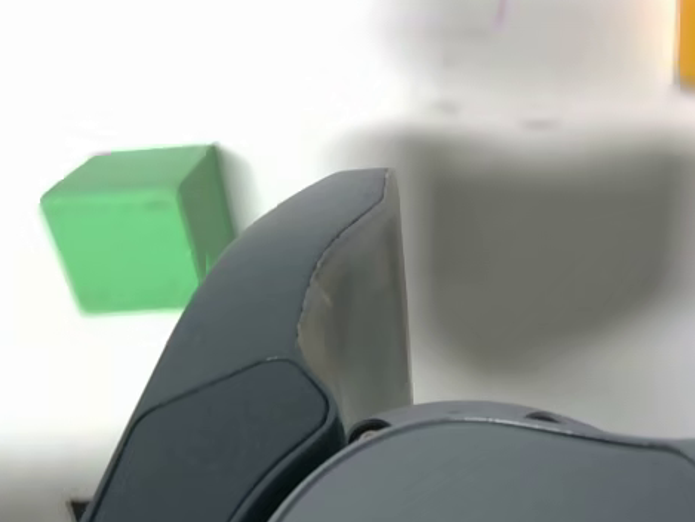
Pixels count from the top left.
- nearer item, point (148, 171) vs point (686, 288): point (148, 171)
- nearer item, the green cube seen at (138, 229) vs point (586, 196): the green cube seen at (138, 229)
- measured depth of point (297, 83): 18 cm
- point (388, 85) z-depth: 18 cm
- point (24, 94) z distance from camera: 19 cm
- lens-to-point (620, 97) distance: 18 cm
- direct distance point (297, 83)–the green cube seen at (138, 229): 6 cm
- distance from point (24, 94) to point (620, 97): 19 cm
